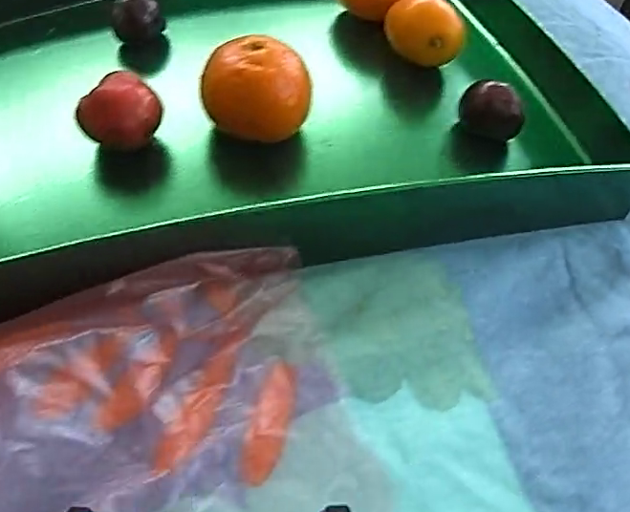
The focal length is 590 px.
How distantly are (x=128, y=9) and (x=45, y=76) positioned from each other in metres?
0.053

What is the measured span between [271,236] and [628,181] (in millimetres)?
150

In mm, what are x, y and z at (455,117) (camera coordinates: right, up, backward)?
(65, 64, -260)

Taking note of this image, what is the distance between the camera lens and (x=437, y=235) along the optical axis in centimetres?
20.6

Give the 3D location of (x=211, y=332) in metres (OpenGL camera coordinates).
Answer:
(-0.031, -0.023, -0.171)

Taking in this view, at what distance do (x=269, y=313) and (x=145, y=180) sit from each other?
0.082 m

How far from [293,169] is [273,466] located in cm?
11.8

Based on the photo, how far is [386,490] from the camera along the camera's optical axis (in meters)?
0.158

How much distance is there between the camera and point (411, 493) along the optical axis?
0.159 m

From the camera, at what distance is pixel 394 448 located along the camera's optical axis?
166mm

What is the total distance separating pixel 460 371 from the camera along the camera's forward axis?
18.4 centimetres

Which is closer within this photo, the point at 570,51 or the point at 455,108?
the point at 455,108

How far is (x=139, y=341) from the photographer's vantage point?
0.164m

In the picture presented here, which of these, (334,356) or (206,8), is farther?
(206,8)

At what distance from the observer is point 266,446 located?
158 mm

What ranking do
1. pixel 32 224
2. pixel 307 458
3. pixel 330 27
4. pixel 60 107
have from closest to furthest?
pixel 307 458 → pixel 32 224 → pixel 60 107 → pixel 330 27

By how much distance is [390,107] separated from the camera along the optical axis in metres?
0.259

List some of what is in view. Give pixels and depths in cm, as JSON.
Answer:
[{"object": "red apple", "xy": [119, 108], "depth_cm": 20.9}, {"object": "green tray", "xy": [264, 225], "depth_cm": 18.2}]
